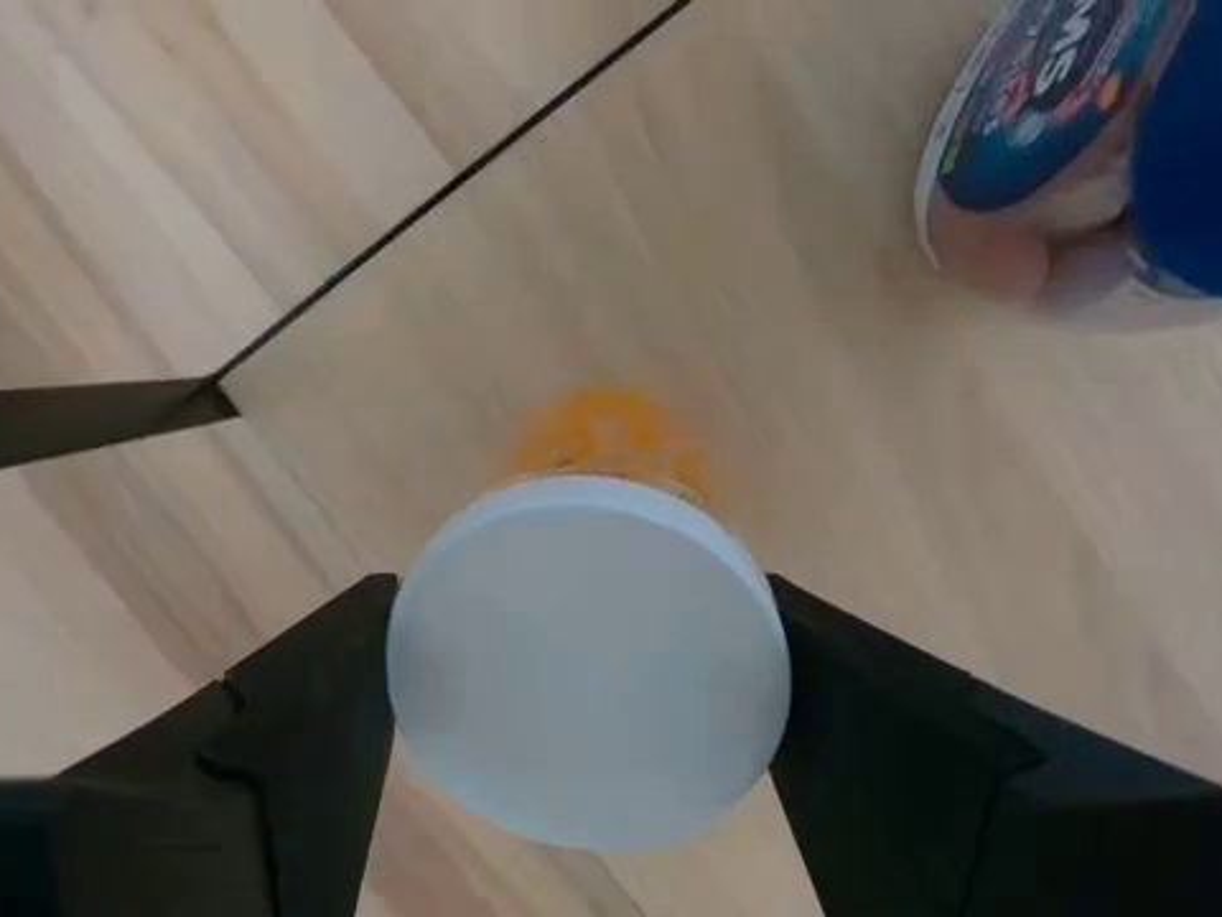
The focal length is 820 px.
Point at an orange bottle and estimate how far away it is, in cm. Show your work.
Pixel: (589, 640)
Edges: (455, 515), (755, 780)
Span in pixels = √((755 - 455)² + (780 - 515)²) = 400 px
Actual span ≈ 4.4 cm
Depth = focal length × actual span / span in pixels = 820 × 4.4 / 400 = 9.0 cm
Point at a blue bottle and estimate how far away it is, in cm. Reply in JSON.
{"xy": [1118, 128], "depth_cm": 10.0}
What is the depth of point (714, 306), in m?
0.167
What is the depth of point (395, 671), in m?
0.092
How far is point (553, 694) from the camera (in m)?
0.091
